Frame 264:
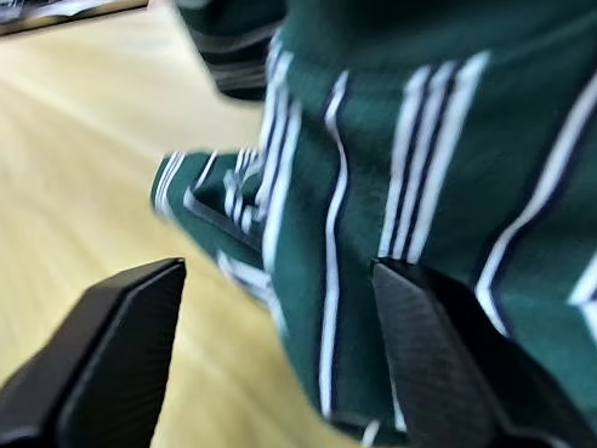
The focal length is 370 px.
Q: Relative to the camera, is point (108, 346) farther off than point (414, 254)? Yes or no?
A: no
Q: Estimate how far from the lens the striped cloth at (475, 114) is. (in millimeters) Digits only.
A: 84
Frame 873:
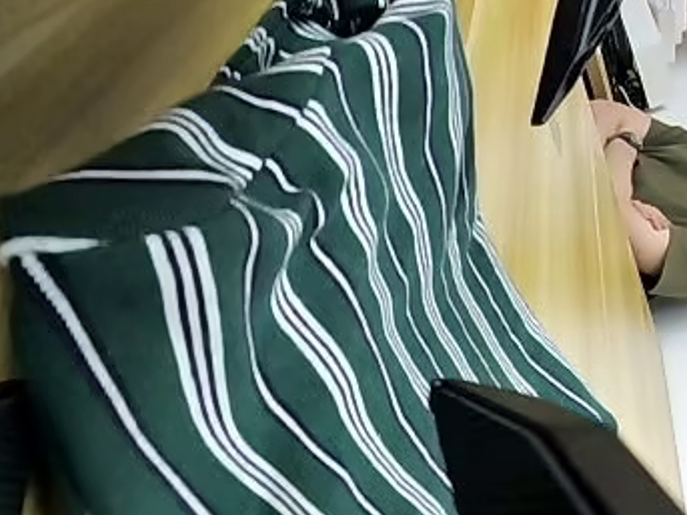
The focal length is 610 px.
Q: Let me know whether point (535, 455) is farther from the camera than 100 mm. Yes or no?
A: no
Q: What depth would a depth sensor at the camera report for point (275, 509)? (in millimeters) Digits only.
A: 118
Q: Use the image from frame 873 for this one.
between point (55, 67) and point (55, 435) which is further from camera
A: point (55, 67)
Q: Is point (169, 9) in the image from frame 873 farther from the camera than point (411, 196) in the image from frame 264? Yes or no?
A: yes
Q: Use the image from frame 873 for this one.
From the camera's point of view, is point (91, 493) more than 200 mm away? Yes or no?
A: no
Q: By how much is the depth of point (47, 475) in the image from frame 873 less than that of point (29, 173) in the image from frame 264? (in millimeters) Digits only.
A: 129
